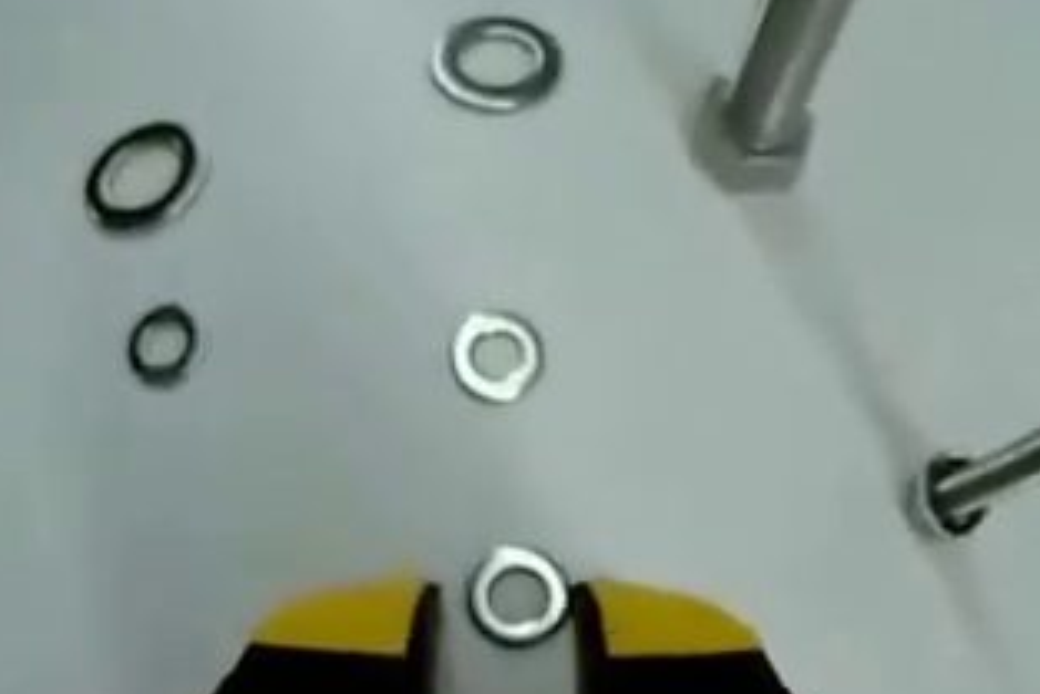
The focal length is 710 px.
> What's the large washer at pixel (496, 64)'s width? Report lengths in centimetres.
3 cm.
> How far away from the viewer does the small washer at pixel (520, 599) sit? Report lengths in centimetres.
12 cm.
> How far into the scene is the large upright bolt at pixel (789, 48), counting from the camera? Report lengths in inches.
5 in.
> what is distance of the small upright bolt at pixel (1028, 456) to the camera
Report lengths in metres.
0.10 m.
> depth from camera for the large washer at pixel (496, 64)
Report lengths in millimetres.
189 mm.
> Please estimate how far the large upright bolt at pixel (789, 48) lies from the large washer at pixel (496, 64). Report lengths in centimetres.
8 cm.
